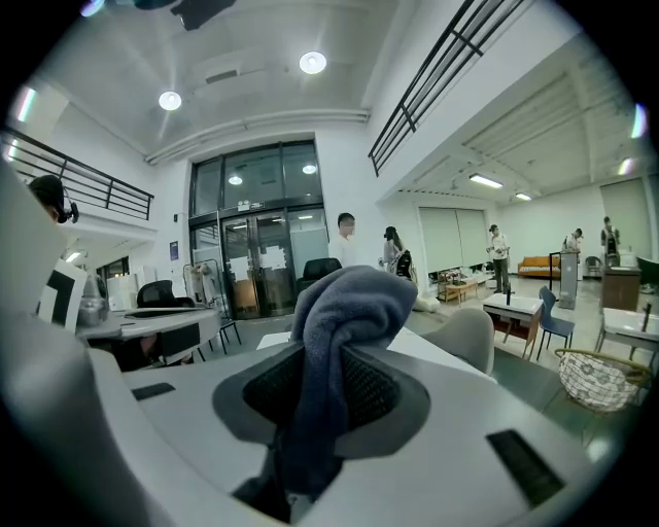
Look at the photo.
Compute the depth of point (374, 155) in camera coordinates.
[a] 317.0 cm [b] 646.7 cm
a
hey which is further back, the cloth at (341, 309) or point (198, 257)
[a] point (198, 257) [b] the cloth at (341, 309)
a
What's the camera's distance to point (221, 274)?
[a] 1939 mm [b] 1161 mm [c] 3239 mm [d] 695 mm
c
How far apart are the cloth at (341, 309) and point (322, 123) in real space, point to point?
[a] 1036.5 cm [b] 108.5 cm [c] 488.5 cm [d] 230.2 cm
c
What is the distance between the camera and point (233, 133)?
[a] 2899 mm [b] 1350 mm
a
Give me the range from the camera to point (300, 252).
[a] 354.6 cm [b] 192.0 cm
a
